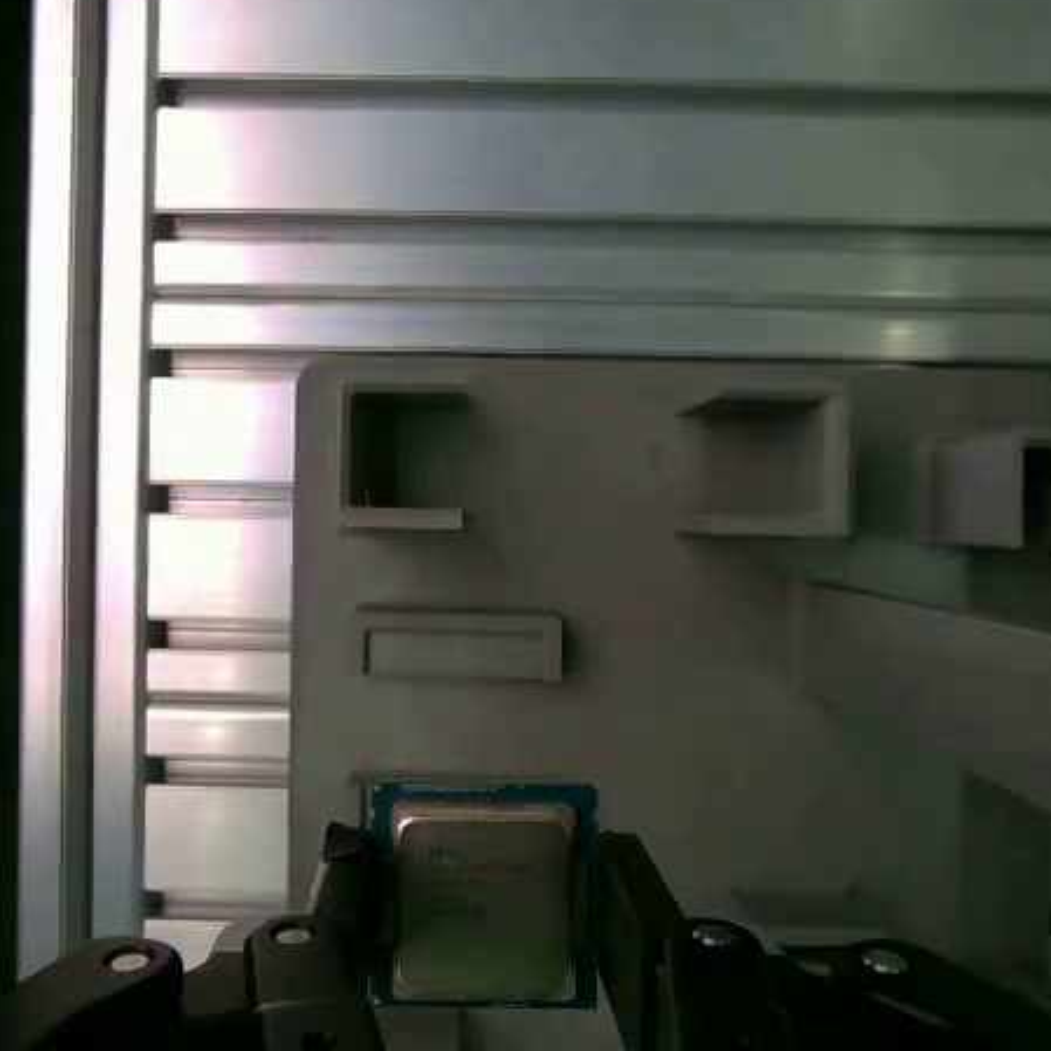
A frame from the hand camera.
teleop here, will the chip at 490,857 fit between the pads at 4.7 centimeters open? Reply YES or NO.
YES
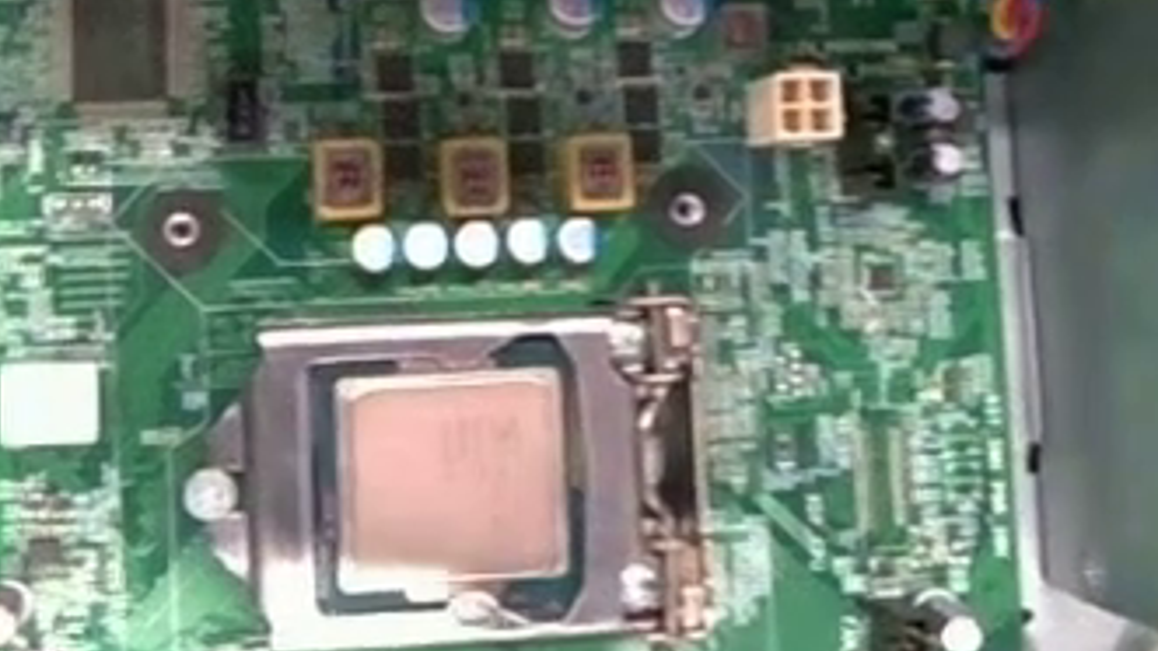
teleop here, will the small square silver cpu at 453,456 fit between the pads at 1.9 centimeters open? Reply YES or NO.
NO
